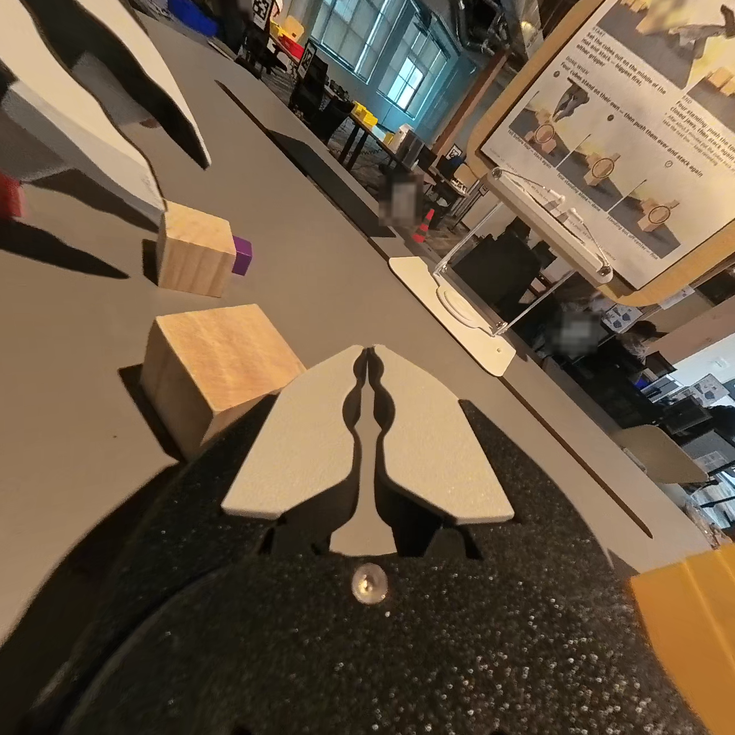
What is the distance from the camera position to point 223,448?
0.249 feet

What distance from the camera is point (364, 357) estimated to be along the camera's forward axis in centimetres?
11.9

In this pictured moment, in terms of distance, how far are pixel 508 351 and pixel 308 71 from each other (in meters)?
3.918

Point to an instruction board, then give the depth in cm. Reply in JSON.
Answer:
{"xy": [616, 119], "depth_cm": 37.0}

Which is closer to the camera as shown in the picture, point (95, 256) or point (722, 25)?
point (95, 256)

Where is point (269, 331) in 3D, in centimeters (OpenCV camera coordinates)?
(-5.0, -1.8, 15.7)

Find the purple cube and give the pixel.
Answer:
(242,254)

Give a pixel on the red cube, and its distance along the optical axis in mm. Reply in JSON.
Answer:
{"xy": [10, 199], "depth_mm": 166}

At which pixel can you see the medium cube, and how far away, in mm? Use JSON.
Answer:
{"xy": [195, 246], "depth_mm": 185}

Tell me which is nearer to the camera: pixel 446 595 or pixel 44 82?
pixel 446 595

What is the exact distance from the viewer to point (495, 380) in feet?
1.319

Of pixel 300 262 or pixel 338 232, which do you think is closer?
pixel 300 262

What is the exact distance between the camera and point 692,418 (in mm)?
2669

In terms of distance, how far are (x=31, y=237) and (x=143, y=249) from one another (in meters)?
0.052

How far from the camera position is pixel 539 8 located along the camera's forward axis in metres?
4.049

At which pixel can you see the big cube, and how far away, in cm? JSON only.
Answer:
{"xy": [218, 366], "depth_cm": 12.9}

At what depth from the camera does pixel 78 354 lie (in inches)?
5.84

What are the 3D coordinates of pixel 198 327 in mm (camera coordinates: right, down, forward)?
(-74, -18, 135)

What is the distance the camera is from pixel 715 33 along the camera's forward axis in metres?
0.334

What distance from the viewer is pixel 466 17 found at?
4.946m

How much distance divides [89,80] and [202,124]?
0.269 m

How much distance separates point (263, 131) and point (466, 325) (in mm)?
454
